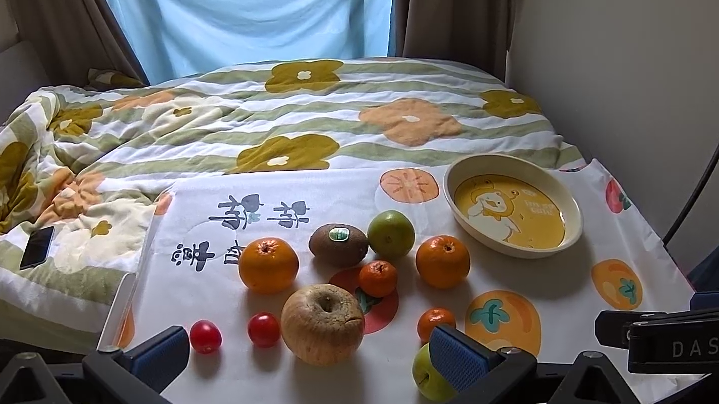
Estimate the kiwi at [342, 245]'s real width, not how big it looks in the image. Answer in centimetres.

I'd say 6.2 cm.

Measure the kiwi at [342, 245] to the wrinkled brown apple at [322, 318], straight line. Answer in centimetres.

I'd say 11.3 cm.

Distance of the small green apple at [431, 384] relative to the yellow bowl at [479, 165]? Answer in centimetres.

Around 35.2 cm, point to point.

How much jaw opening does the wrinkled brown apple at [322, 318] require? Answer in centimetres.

It's about 7.0 cm across.

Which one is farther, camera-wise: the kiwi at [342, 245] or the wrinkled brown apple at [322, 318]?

It's the kiwi.

